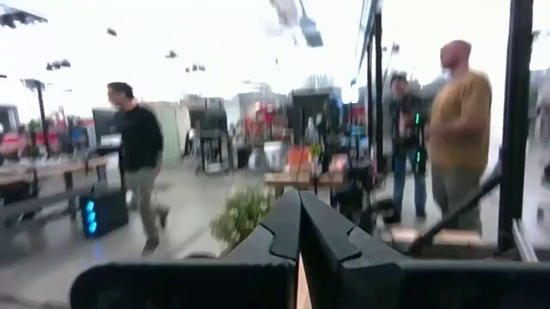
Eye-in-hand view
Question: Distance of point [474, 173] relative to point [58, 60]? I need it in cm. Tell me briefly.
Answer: A straight line from point [58, 60] to point [474, 173] would be 503.7 cm long.

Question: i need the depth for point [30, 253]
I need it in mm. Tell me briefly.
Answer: Point [30, 253] lies at roughly 2725 mm from the camera.

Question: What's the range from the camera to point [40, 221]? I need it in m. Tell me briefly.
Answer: The range from the camera to point [40, 221] is 3.336 m.

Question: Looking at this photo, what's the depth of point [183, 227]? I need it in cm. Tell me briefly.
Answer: Point [183, 227] lies at roughly 315.8 cm from the camera.

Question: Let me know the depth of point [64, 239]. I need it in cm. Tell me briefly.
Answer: From the lens, point [64, 239] is about 299.3 cm away.

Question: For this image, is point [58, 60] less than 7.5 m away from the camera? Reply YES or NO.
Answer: YES

